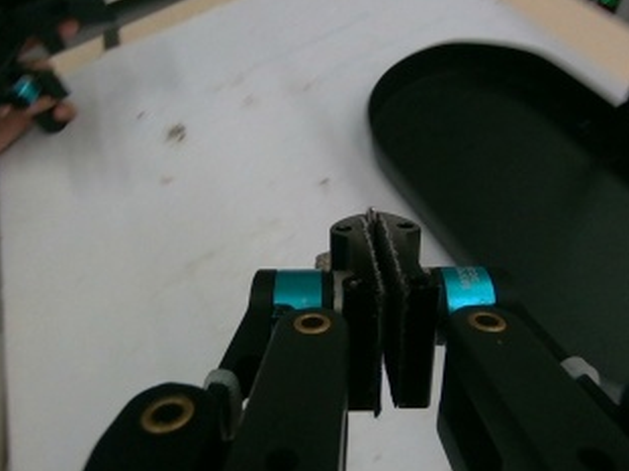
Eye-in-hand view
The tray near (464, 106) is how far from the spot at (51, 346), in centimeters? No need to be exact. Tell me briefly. 36 cm
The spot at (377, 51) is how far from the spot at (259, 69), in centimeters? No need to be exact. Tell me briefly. 11 cm
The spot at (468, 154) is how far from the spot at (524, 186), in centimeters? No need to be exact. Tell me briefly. 5 cm
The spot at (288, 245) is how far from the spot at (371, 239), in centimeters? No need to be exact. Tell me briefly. 21 cm
